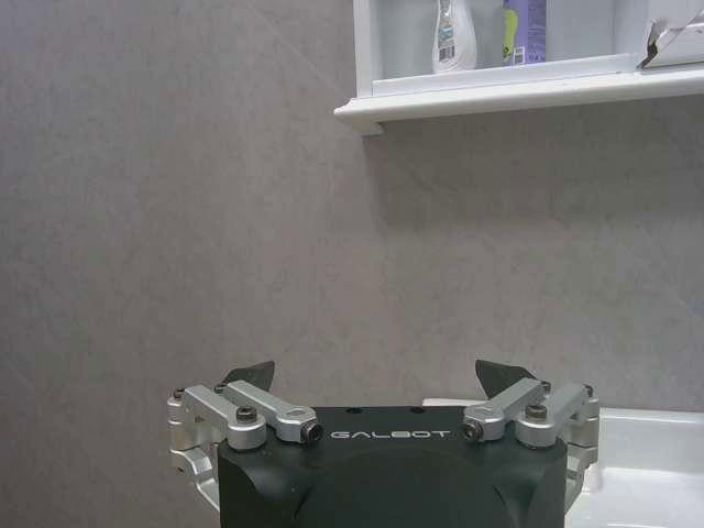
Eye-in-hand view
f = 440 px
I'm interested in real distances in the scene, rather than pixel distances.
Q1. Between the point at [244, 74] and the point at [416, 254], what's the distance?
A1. 348mm

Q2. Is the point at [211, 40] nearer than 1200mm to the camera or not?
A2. Yes

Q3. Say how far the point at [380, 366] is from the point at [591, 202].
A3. 350mm

